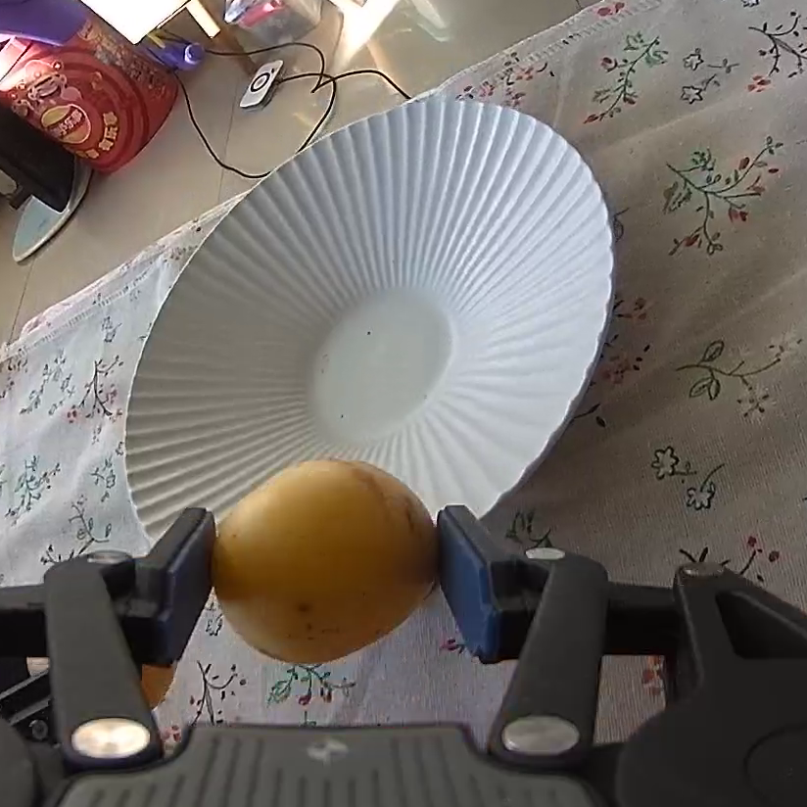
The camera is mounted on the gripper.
The width of the yellow-brown round fruit @ [327, 556] is 0.042 meters.
Between the white ribbed plate and the yellow-brown round fruit @ [327, 556], the object deeper in the scene is the white ribbed plate.
